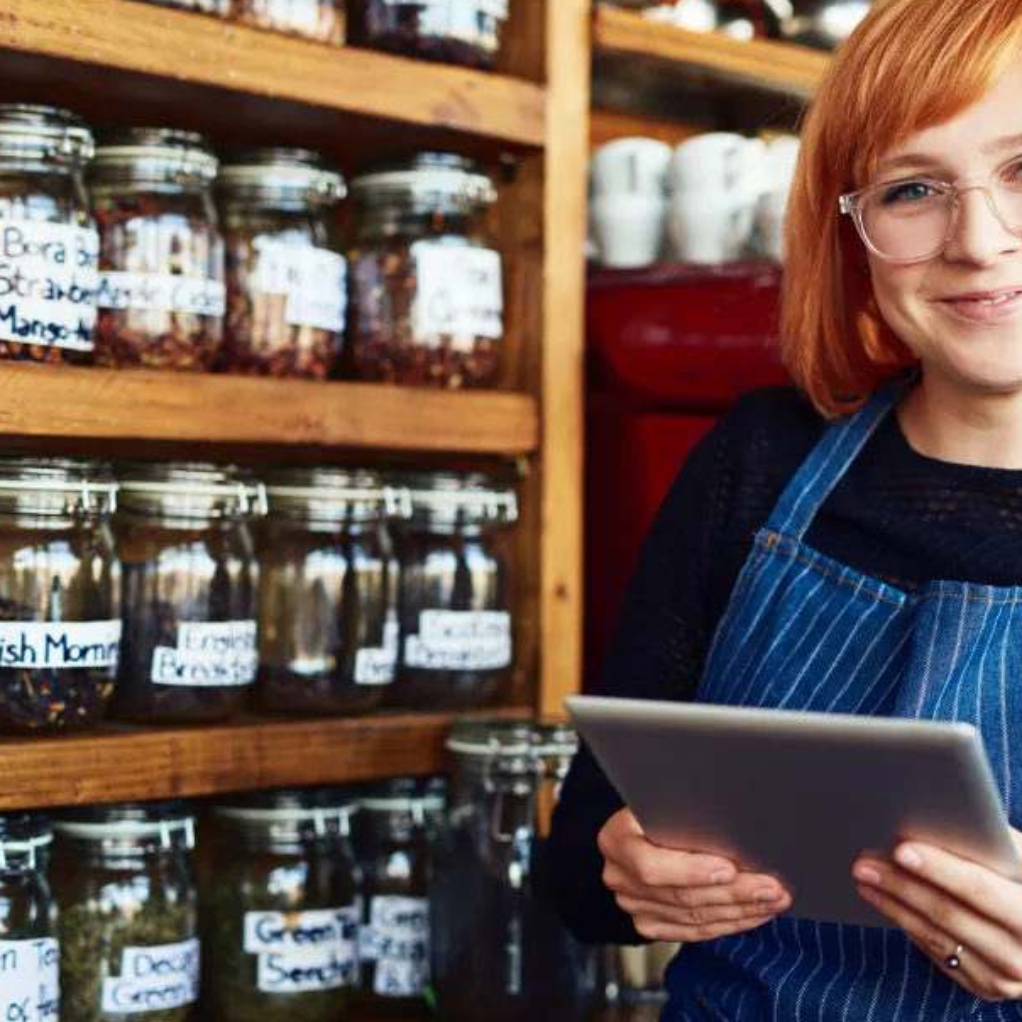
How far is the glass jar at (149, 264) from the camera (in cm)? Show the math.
Endpoints: (154, 128), (163, 368)
Real size ≈ 19.2 cm
Apparent size = √((163 − 154)² + (368 − 128)²) = 240 px
Focal length ≈ 1720 px
Depth = focal length × real size / apparent size = 1720 × 19.2 / 240 = 137.6 cm
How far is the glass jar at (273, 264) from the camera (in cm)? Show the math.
Endpoints: (282, 148), (280, 377)
Real size ≈ 19.2 cm
Apparent size = √((282 − 280)² + (377 − 148)²) = 229 px
Depth = focal length × real size / apparent size = 1720 × 19.2 / 229 = 144.2 cm
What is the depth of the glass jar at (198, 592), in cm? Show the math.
Endpoints: (192, 463), (185, 722)
Real size ≈ 20.5 cm
Apparent size = √((192 − 185)² + (722 − 463)²) = 259 px
Depth = focal length × real size / apparent size = 1720 × 20.5 / 259 = 136.1 cm
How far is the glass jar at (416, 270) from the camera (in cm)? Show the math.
Endpoints: (429, 151), (428, 387)
Real size ≈ 20.6 cm
Apparent size = √((429 − 428)² + (387 − 151)²) = 236 px
Depth = focal length × real size / apparent size = 1720 × 20.6 / 236 = 150.1 cm
